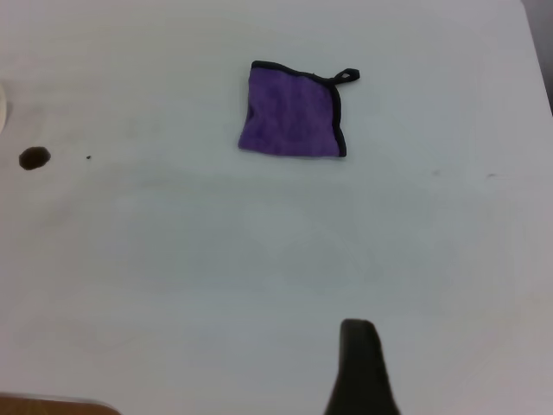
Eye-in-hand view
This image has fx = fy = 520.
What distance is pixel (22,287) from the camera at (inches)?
19.2
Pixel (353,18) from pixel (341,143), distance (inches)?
8.1
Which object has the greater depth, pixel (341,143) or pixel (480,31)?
pixel (480,31)
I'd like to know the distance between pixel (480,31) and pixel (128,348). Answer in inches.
22.3
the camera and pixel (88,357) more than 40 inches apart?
nope
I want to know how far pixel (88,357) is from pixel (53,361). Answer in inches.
1.2
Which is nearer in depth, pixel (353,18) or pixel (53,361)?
pixel (53,361)
